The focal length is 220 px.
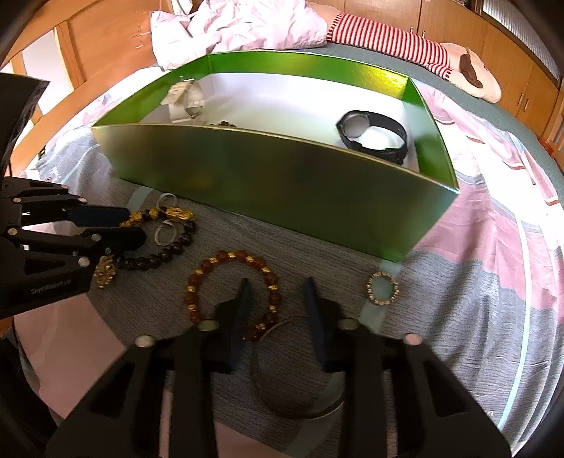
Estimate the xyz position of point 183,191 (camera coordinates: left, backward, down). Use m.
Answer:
(0.073, -0.156, -0.030)

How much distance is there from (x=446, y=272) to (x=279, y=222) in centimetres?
13.1

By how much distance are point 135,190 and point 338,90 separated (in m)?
0.25

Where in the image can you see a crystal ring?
[382, 290]

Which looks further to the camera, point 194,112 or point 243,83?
point 243,83

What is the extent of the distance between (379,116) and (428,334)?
0.19m

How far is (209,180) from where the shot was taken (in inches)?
5.20

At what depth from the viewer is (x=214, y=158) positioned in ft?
0.37

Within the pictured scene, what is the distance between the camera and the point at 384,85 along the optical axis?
0.623 feet

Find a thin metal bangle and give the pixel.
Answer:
[292, 404]

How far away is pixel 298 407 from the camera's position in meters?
0.09

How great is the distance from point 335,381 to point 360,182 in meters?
0.10

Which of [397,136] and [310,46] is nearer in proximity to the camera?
[397,136]

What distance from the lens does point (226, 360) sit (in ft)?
0.20

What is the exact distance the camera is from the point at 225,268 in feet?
0.44

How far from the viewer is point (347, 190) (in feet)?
0.32

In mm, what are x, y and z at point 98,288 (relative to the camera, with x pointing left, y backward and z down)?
(141, -123, 46)

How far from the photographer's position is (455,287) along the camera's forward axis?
0.364ft

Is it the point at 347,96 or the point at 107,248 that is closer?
the point at 107,248

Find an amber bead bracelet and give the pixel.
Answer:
(229,257)
